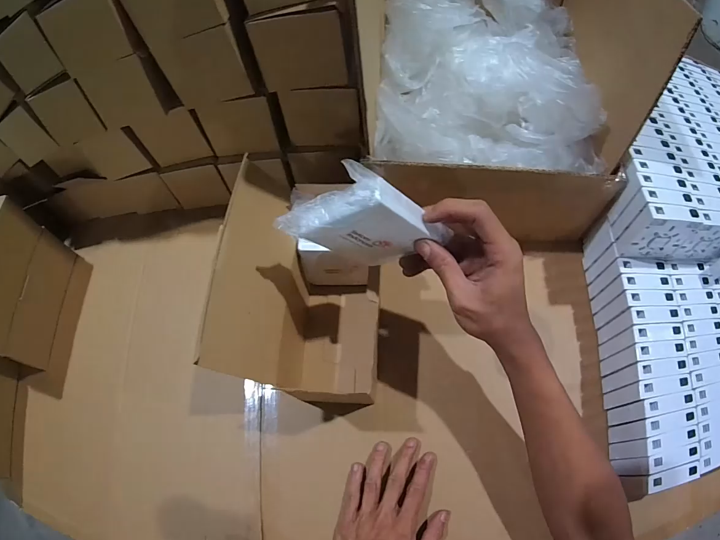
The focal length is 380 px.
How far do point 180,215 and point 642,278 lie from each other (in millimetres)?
636

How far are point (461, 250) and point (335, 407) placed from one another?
0.716 feet

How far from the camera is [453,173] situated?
1.197ft

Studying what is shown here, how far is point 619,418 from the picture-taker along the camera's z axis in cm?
33.6

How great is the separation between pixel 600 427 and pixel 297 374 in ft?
1.215

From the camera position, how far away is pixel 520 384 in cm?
29.4

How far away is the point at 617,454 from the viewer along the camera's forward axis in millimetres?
323

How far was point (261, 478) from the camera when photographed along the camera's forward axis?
0.371 meters

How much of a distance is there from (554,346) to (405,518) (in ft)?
0.885

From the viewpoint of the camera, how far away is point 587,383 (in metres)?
0.391

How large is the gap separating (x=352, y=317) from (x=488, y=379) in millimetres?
176

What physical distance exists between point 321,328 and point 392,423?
137 mm

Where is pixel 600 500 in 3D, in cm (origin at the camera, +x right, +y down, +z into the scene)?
(21.2, 20.8, 24.0)

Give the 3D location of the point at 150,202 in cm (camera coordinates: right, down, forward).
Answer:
(-32.3, -10.3, 51.1)

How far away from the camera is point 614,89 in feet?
1.166

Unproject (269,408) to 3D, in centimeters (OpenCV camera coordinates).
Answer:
(-10.6, 15.9, 40.7)

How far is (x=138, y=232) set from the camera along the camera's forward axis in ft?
1.685

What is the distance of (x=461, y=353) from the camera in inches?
16.61
